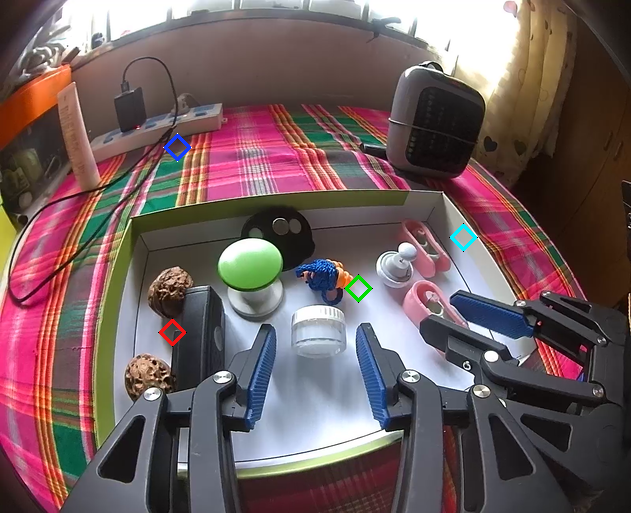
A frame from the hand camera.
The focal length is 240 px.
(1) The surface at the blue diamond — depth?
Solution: I'd say 25.4 centimetres.
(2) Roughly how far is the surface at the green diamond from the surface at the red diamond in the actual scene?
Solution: I'd say 11.8 centimetres.
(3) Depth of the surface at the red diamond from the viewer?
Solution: Roughly 11.9 centimetres from the viewpoint.
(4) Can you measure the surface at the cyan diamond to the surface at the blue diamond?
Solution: The distance is about 33.8 centimetres.
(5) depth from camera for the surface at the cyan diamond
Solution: About 16.3 centimetres.
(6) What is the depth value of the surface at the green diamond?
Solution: About 15.3 centimetres from the camera.
